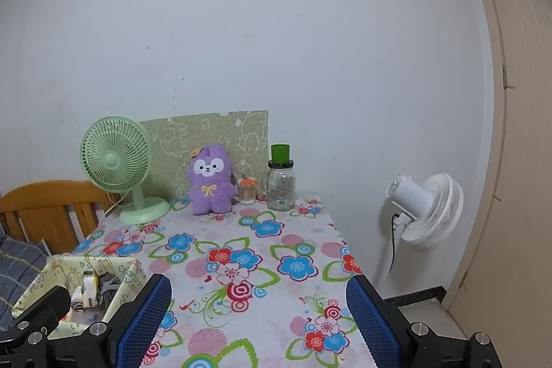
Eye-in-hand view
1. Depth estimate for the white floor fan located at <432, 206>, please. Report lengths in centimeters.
Approximately 66.4 centimeters.
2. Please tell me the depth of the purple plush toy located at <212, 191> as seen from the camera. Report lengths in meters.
Estimated at 0.706 meters.
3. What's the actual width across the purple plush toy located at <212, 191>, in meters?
0.126 meters, roughly.
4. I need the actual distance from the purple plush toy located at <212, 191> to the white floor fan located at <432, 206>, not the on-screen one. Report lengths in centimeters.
Just about 70.7 centimeters.
